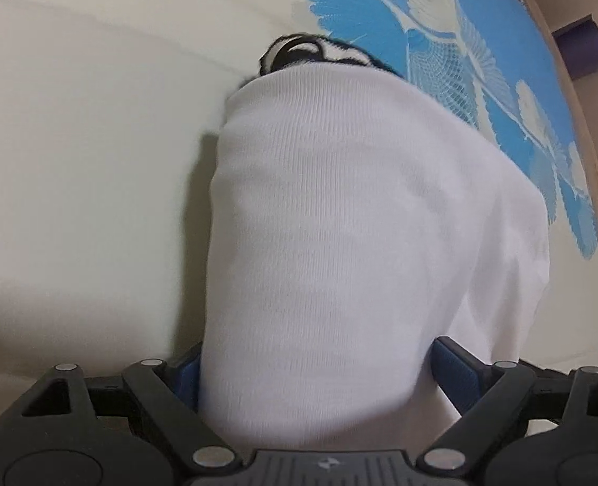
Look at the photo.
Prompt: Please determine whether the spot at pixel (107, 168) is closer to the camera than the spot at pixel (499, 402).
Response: No.

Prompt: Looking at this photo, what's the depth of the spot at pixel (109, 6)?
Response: Roughly 14.4 centimetres.

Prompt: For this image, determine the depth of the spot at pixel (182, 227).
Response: Roughly 15.0 centimetres.

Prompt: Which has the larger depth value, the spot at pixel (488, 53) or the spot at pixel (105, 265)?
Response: The spot at pixel (488, 53).

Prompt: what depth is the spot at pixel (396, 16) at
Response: Roughly 33.1 centimetres.

